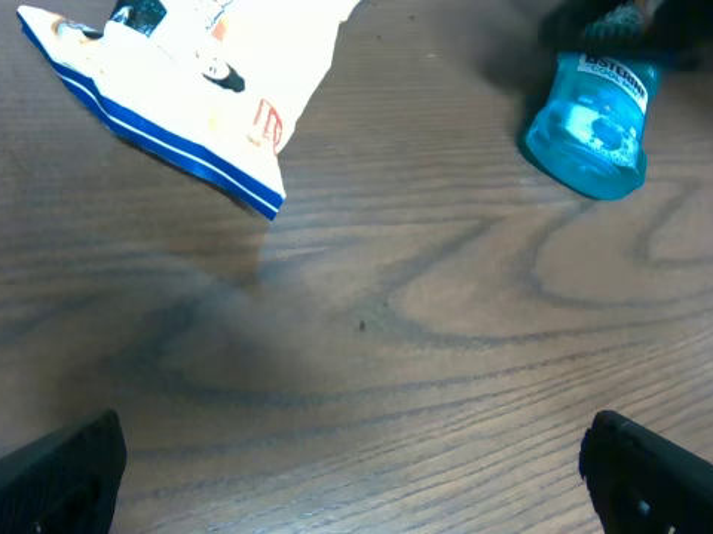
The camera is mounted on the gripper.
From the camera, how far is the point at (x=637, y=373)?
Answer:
28.0 cm
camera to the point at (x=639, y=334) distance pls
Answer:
29.2 cm
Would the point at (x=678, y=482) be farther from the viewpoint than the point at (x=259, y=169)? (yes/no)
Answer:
no
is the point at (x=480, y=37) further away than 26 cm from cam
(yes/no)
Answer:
yes
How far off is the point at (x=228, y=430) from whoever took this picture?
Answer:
20.2 cm
